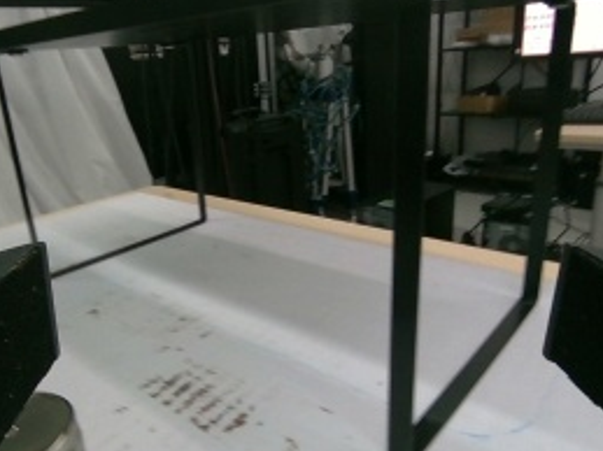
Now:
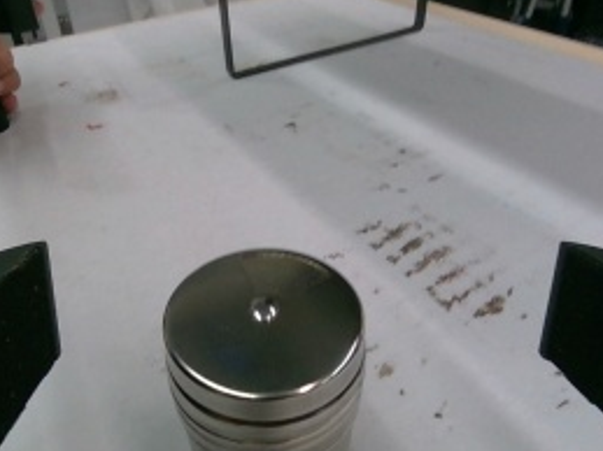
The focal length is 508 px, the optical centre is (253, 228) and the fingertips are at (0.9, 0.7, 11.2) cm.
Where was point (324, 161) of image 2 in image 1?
[119, 337]
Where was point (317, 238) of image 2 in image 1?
[107, 398]
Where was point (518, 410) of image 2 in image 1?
out of view
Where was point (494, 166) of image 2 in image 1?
[250, 318]
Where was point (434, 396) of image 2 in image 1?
out of view
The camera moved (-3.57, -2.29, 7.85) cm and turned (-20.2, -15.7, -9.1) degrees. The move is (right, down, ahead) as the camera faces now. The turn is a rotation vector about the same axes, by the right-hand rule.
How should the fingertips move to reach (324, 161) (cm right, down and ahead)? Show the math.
Same point in image 1: (119, 337)
Lens distortion: small
Without the rotation = (119, 337) rotated by (20.2, 15.7, 9.1) degrees = (262, 144)
Parallax in x = 262 − 324 = -62 px
Pixels from centre = 262 − 253 = 9 px
Depth = (focal length × move right − pixels from centre × move ahead) / parallax = (508 × (-3.57) − 9 × 7.85) / (-62) = (-1813.56 − 70.65) / (-62) = -1884.21 / (-62) = 30.4 cm
Right of the camera = (x − centre x) × depth / focal length = (324 − 253) × 30.4 / 508 = 4.2 cm
Down from the camera = (y − centre y) × depth / focal length = (161 − 228) × 30.4 / 508 = -4.0 cm
Offset = (right, down, depth) − fingertips = (4.2, -4.0, 30.4) − (0.9, 0.7, 11.2) = (3.3, -4.7, 19.2) cm
Between the fingers? no
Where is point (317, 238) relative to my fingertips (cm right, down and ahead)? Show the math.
Same point in image 1: (107, 398)
Lens distortion: small
Without the rotation = (107, 398) rotated by (20.2, 15.7, 9.1) degrees = (245, 197)
Parallax in x = 245 − 317 = -72 px
Pixels from centre = 245 − 253 = -8 px
Depth = (focal length × move right − pixels from centre × move ahead) / parallax = (508 × (-3.57) − (-8) × 7.85) / (-72) = (-1813.56 − (-62.8)) / (-72) = -1750.76 / (-72) = 24.3 cm
Right of the camera = (x − centre x) × depth / focal length = (317 − 253) × 24.3 / 508 = 3.1 cm
Down from the camera = (y − centre y) × depth / focal length = (238 − 228) × 24.3 / 508 = 0.5 cm
Offset = (right, down, depth) − fingertips = (3.1, 0.5, 24.3) − (0.9, 0.7, 11.2) = (2.2, -0.2, 13.1) cm
Between the fingers? no
